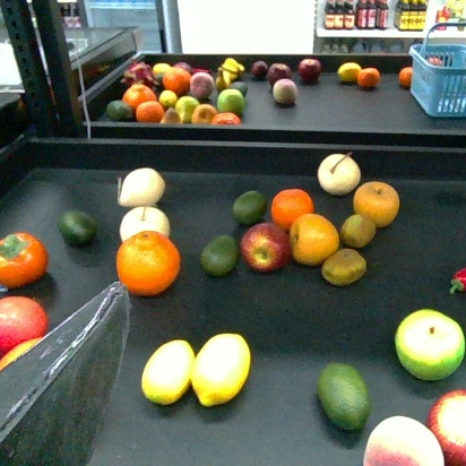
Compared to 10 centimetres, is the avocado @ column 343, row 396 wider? No
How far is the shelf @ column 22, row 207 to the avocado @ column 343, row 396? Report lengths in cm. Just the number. 73.7
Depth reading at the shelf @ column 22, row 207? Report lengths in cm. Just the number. 90.1
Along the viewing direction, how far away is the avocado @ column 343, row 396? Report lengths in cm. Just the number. 49.5
